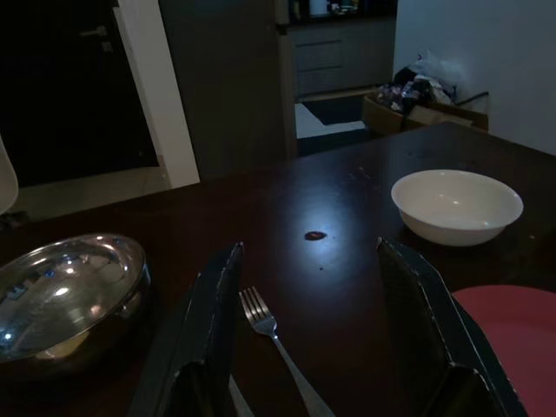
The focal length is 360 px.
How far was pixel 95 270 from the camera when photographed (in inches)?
14.81

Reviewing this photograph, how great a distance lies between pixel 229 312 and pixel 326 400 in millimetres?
238

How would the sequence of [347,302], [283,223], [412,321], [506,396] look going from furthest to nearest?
[283,223]
[347,302]
[412,321]
[506,396]

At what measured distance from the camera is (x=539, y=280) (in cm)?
37.0

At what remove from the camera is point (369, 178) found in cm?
60.4

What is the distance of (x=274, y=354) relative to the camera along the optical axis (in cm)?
32.5

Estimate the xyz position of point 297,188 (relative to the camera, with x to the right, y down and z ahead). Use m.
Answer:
(0.026, -0.031, 0.596)

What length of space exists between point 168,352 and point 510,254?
1.449ft

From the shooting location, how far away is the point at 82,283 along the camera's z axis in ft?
1.216

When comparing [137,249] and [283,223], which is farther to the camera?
[283,223]

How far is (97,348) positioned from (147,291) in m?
0.067

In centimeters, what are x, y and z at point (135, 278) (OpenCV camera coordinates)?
(-14.7, 7.1, 35.1)

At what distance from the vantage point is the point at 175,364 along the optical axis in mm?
65

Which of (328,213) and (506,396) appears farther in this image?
(328,213)

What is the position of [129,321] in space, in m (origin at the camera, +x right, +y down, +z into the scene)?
(-0.141, 0.105, 0.325)

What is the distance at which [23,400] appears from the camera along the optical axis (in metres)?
0.303

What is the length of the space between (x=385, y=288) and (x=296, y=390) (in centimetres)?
22.8

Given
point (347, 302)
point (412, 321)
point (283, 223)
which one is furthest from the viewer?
point (283, 223)

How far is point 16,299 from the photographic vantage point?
0.343 metres

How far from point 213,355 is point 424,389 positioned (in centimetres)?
4.5

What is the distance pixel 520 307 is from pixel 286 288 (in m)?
0.227

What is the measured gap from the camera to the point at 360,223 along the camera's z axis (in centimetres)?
49.3
